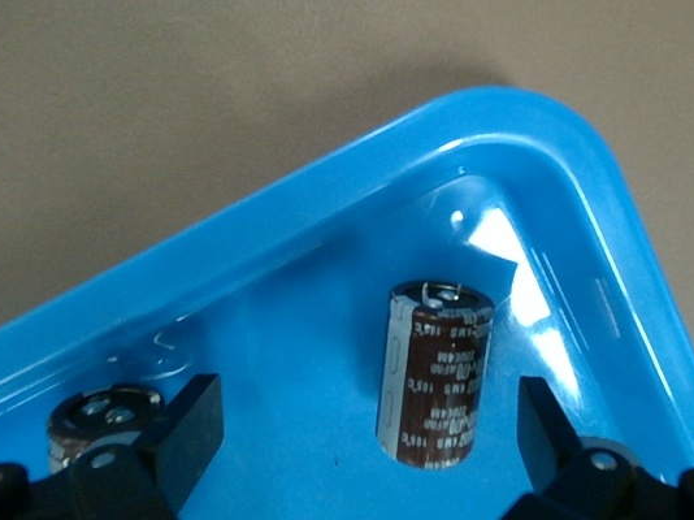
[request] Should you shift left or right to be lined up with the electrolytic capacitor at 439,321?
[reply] right
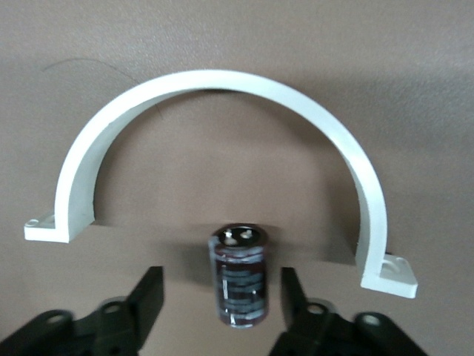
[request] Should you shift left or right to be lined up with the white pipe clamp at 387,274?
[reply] right
